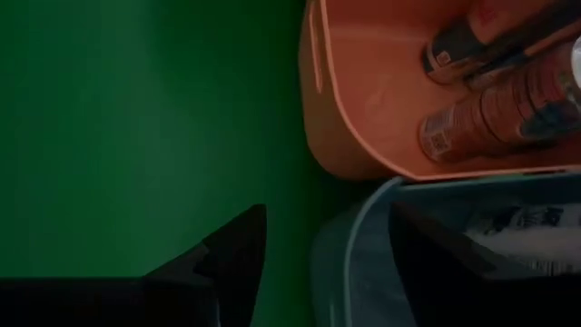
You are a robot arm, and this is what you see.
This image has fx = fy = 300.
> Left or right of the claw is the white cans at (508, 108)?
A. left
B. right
B.
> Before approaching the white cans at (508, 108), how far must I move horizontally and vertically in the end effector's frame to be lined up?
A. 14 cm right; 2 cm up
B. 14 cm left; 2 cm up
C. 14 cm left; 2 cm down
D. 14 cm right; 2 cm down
A.
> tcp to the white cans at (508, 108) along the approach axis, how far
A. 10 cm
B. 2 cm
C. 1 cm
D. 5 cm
A.
